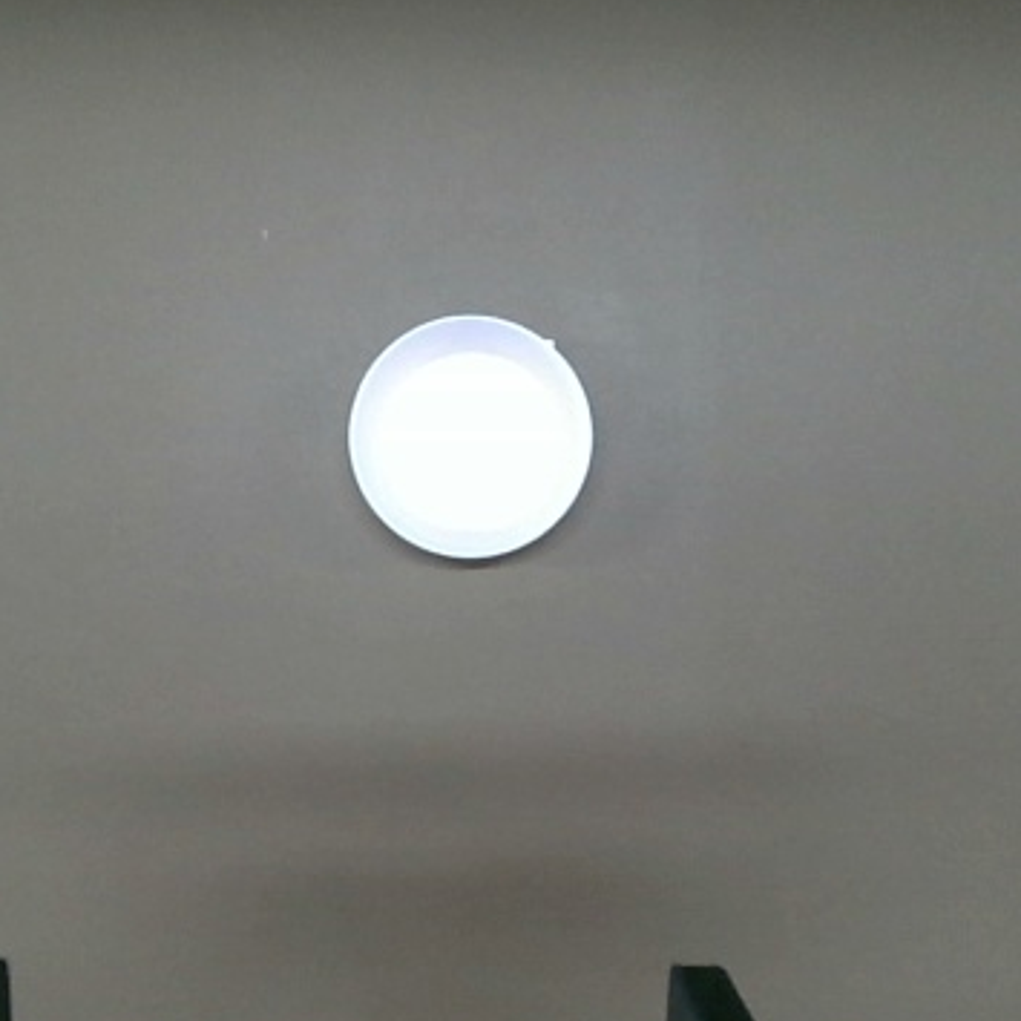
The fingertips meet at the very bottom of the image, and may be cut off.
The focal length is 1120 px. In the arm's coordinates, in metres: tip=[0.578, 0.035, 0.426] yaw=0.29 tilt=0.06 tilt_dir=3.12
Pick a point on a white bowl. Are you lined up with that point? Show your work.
White bowl: pixel (473, 409)
Where the gripper would land: (446, 626)
Error right in the picture ≈ 0.015 m
Error up in the picture ≈ 0.114 m
Picture right, in the arm's axes = (cos(yaw), sin(yaw)) = (cos(0.29), sin(0.29)) = (0.958, 0.286)
Picture up, in the arm's axes = (-sin(yaw), cos(yaw)) = (-0.286, 0.958)
Move = error right × picture right + error up × picture up = 0.015 × (0.958, 0.286) + 0.114 × (-0.286, 0.958) = (-0.018, 0.114) m
New position = tip + move = (0.578, 0.035) + (-0.018, 0.114) = (0.560, 0.149) m
Length of the move = √((-0.018)² + 0.114²) = 0.115 m
Lined up (within 0.02 m)? 0.115 ≥ 0.02, so no
